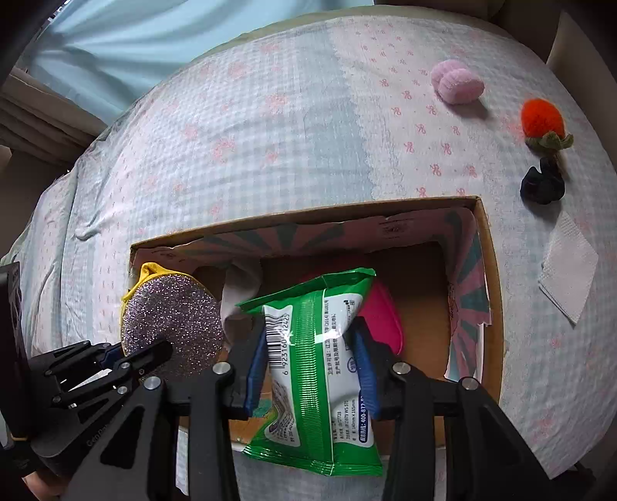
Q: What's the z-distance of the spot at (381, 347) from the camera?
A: 0.089m
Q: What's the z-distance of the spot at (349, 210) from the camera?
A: 0.147m
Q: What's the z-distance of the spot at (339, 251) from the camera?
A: 0.218m
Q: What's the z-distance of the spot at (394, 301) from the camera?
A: 0.216m
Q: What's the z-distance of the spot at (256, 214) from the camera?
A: 0.277m
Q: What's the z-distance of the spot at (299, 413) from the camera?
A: 0.088m
